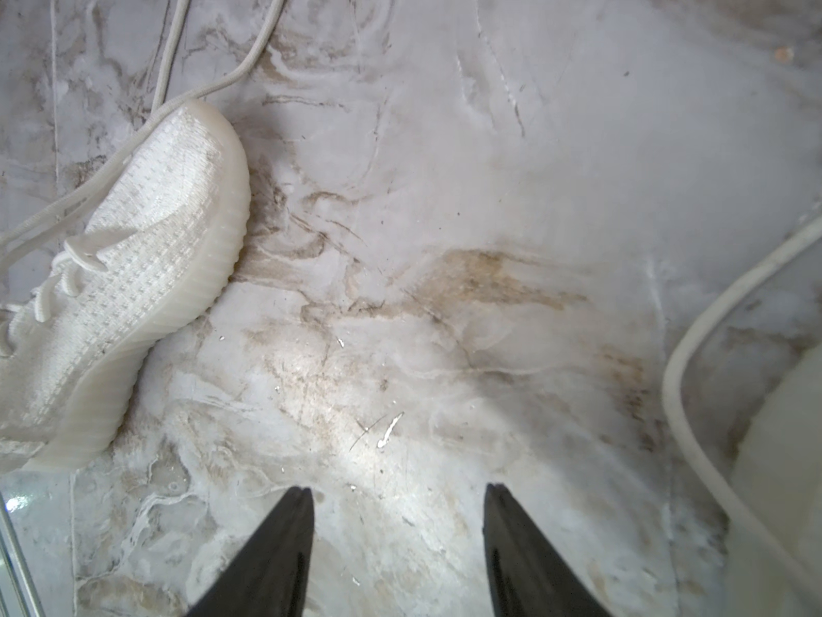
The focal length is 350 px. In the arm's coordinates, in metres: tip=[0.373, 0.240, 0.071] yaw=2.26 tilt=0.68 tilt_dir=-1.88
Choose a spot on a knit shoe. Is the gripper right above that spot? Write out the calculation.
Knit shoe: pixel (32, 385)
Where the gripper would land: (451, 448)
Gap right in the picture ≈ -0.203 m
Gap up in the picture ≈ 0.018 m
Picture right, in the arm's axes = (cos(yaw), sin(yaw)) = (cos(2.26), sin(2.26)) = (-0.636, 0.772)
Picture up, in the arm's axes = (-sin(yaw), cos(yaw)) = (-0.772, -0.636)
Move = gap right × picture right + gap up × picture up = -0.203 × (-0.636, 0.772) + 0.018 × (-0.772, -0.636) = (0.115, -0.168) m
Target = tip + move = (0.373, 0.240) + (0.115, -0.168) = (0.488, 0.072) m
Distance to move = √(0.115² + (-0.168)²) = 0.204 m
Lined up (within 0.02 m)? 0.204 ≥ 0.02, so no
